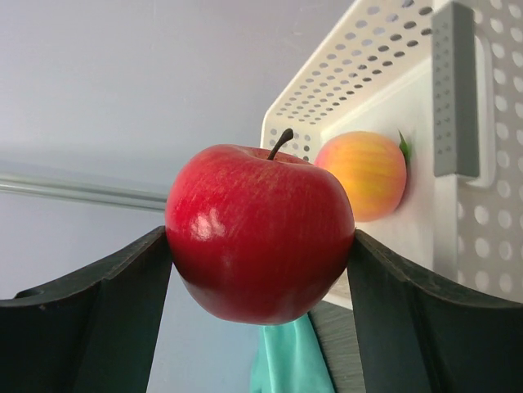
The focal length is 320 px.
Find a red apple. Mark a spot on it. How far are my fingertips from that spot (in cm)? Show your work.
Where the fingertips would meet: pixel (256, 234), depth ≈ 14.9 cm
Red apple: pixel (260, 221), depth ≈ 10.4 cm
Ahead = object depth − fingertip depth = 10.4 − 14.9 = -4.5 cm
Right of the fingertips ≈ 0.2 cm
Down from the fingertips ≈ -0.9 cm
Straight-line distance = √(ahead² + right² + down²) = √((-4.5)² + 0.2² + (-0.9)²) = 4.6 cm
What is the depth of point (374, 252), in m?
0.112
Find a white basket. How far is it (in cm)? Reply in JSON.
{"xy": [365, 79], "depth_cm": 30.4}
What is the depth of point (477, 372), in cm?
6.1
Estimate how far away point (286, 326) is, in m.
0.394
